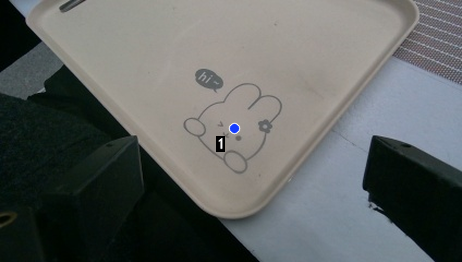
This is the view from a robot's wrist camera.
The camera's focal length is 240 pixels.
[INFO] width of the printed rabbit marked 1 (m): 0.067
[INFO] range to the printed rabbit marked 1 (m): 0.197
